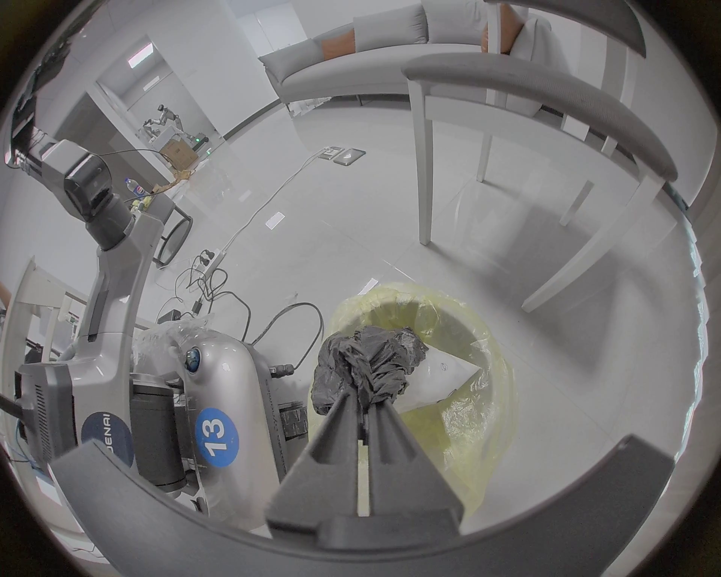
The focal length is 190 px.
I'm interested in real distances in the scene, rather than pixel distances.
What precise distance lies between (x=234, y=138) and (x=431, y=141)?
10.890 ft

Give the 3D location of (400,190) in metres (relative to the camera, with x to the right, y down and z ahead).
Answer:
(0.149, -0.367, 0.669)

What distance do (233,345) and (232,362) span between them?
0.036 metres

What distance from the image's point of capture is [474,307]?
17.39 inches

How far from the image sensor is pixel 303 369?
49.5 cm

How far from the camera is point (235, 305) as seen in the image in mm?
663

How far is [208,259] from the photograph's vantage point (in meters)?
0.794

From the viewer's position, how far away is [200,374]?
0.263 m

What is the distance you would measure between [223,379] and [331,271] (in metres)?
0.417

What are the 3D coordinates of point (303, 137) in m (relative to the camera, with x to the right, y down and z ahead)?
(-0.414, -1.115, 1.178)

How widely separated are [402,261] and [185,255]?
1.314 meters

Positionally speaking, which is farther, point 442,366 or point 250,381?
point 250,381

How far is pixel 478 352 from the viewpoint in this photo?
197mm

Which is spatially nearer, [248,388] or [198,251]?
[248,388]

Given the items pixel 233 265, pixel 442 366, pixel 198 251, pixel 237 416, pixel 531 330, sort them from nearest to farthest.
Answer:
pixel 442 366, pixel 237 416, pixel 531 330, pixel 233 265, pixel 198 251

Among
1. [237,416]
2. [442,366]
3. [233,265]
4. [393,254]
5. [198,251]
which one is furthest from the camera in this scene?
[198,251]

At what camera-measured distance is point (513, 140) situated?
0.169m

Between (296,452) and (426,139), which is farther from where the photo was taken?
(296,452)

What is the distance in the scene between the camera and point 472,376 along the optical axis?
19.3 centimetres

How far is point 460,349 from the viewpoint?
0.690 feet

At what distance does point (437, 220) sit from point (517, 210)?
0.937 ft

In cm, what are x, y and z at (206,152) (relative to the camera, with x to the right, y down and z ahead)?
(-266.8, -236.5, 238.2)

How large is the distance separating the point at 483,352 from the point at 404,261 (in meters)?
0.382
